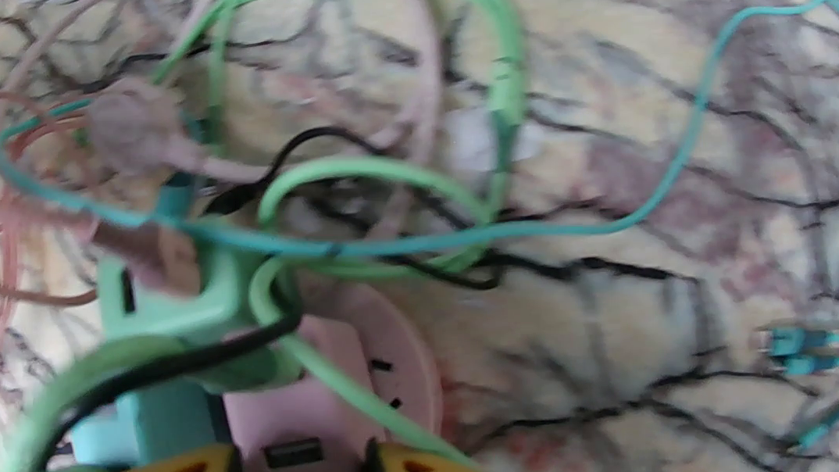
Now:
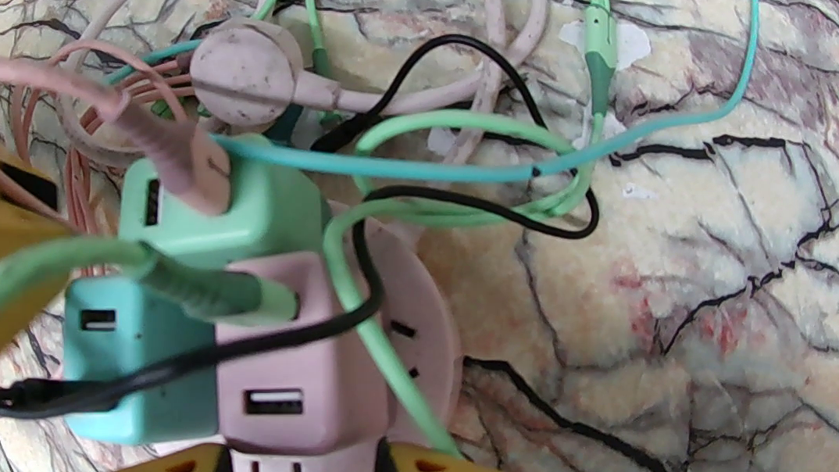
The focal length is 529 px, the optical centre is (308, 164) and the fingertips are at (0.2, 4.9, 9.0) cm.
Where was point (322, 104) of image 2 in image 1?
[188, 169]
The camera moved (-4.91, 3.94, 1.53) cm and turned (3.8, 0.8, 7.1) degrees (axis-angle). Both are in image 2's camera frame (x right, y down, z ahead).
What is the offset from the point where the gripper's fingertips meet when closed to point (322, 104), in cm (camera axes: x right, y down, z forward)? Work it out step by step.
In image 1: (188, 169)
Lens distortion: small
Without the rotation = (188, 169) rotated by (-3.8, -0.8, -7.1) degrees = (183, 220)
Parallax in x = 183 - 322 = -139 px
Pixels from centre = 183 - 308 = -125 px
Depth = (focal length · move right - pixels from centre · move ahead) / parallax = (529 · (-4.91) - (-125) · 1.53) / (-139) = (-2597.39 - (-191.25)) / (-139) = -2406.14 / (-139) = 17.3 cm
Right of the camera = (x - centre x) · depth / focal length = (322 - 308) · 17.3 / 529 = 0.5 cm
Down from the camera = (y - centre y) · depth / focal length = (104 - 164) · 17.3 / 529 = -2.0 cm
From the fingertips = (right, down, depth) - fingertips = (0.5, -2.0, 17.3) - (0.2, 4.9, 9.0) = (0.3, -6.9, 8.3) cm
Between the fingers? no
